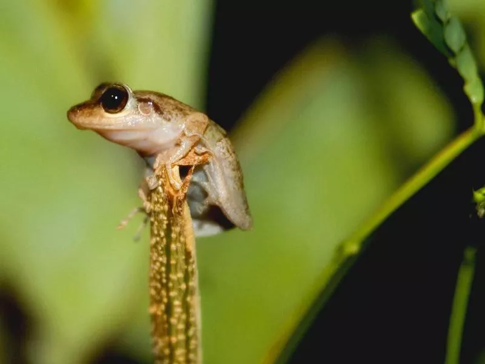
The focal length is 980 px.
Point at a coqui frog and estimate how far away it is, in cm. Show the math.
Location: (169, 148)
Edges: (94, 88), (251, 218)
Apparent size = sqrt((251 - 94)^2 + (218 - 88)^2) = 204 px
Physical size ≈ 2.9 cm
Depth = focal length * physical size / apparent size = 980 * 2.9 / 204 = 13.9 cm
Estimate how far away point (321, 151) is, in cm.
17.0
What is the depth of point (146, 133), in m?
0.140
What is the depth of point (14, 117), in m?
0.186
